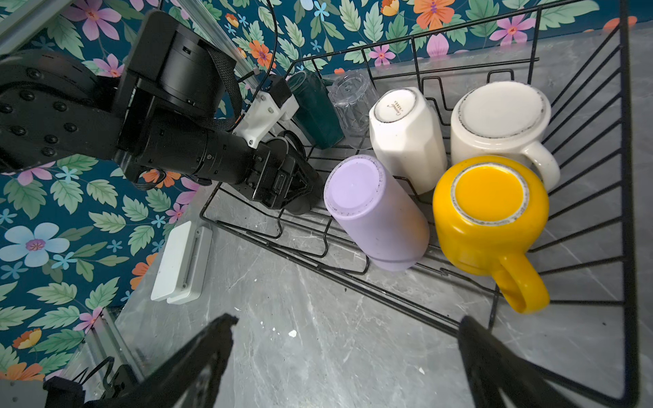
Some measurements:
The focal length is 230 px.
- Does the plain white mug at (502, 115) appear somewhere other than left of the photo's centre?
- Yes
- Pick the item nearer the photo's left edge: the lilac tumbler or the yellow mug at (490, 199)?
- The lilac tumbler
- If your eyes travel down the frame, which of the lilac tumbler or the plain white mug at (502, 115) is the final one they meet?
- The lilac tumbler
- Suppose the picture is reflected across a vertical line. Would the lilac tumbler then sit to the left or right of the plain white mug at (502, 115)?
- Right
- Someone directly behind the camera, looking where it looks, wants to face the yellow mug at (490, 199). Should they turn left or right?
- Right
